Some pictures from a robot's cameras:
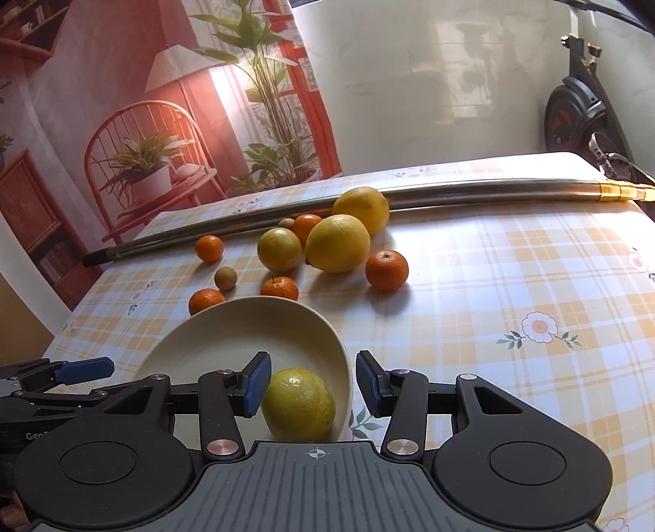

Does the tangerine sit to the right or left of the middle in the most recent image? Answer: Left
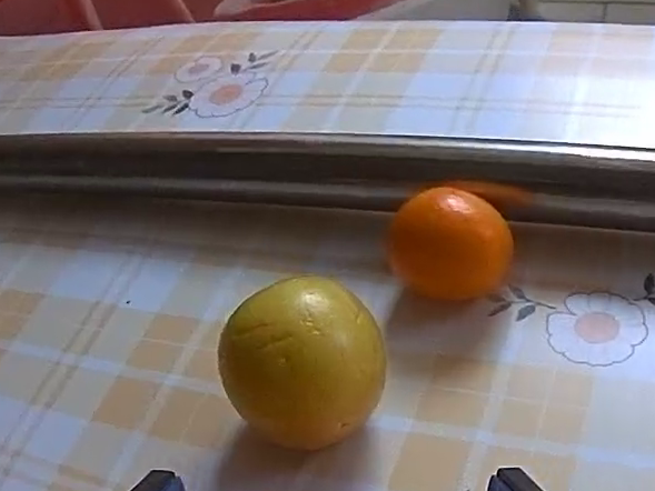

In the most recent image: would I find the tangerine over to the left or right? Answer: Right
